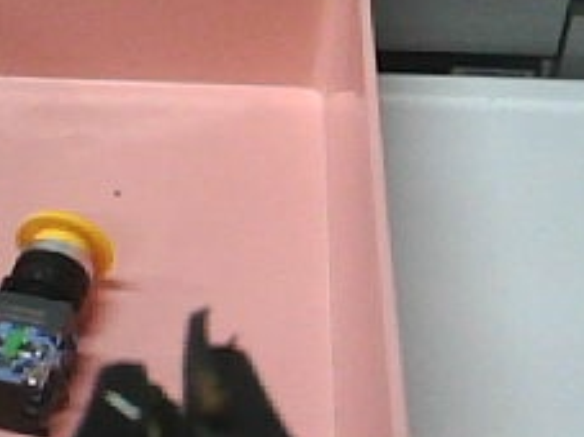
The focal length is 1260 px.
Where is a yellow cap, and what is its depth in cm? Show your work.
Location: (45, 227)
Opposite edges: (23, 221), (115, 255)
Apparent span = √((115 - 23)² + (255 - 221)²) = 98 px
True span ≈ 3.7 cm
Distance = focal length × true span / apparent span = 1260 × 3.7 / 98 = 47.6 cm
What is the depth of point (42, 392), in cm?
42.9
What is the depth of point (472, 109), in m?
0.580
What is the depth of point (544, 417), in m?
0.448
